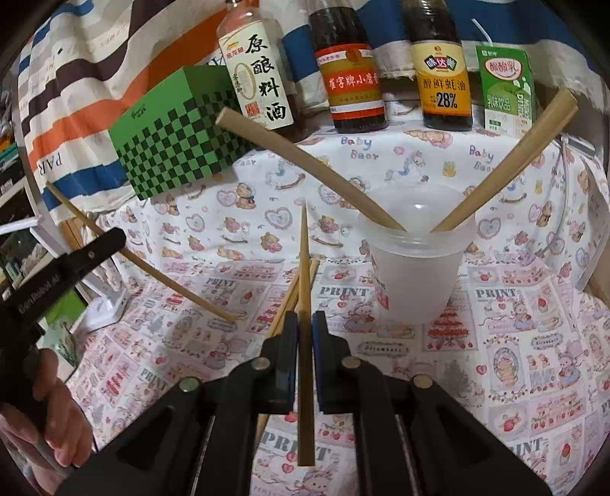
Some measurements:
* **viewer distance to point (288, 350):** 9 cm
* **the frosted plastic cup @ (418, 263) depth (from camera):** 14 cm
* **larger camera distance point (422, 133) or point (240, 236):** point (240, 236)
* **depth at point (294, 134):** 24 cm
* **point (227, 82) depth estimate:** 22 cm
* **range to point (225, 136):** 23 cm
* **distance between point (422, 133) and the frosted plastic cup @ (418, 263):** 14 cm
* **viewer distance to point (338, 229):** 27 cm
